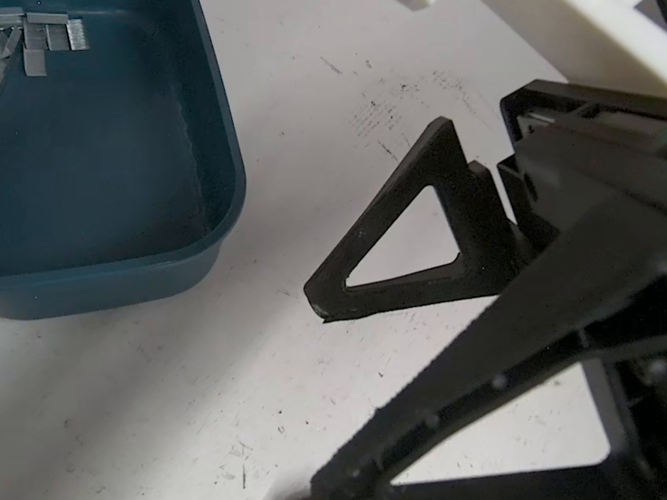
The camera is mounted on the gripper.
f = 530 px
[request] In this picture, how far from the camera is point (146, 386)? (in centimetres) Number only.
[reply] 28.5
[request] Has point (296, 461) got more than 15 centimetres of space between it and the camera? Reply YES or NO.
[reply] YES
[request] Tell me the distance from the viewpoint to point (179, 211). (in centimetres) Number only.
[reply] 34.0
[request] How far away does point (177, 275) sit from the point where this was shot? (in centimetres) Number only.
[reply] 28.1
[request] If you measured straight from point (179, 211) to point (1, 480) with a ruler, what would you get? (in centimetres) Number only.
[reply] 17.0
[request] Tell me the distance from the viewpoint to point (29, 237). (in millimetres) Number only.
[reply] 306
